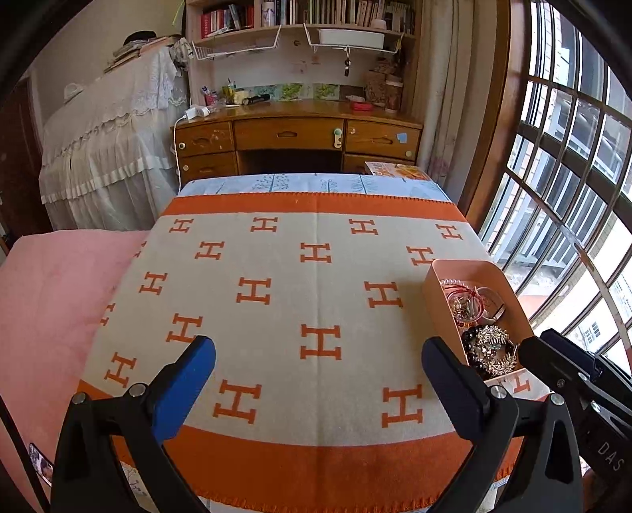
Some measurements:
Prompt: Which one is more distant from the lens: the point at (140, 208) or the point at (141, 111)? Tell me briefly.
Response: My answer is the point at (140, 208).

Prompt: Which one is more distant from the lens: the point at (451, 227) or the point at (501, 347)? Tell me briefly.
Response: My answer is the point at (451, 227).

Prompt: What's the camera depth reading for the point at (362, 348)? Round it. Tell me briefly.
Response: 0.26 m or so.

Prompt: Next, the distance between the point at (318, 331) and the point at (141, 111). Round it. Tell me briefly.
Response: 1.38 m

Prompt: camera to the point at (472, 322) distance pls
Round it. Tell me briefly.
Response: Its depth is about 0.26 m.

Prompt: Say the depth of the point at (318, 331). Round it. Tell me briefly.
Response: Looks like 0.28 m.

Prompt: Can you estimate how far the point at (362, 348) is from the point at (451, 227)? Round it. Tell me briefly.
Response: Around 0.32 m.

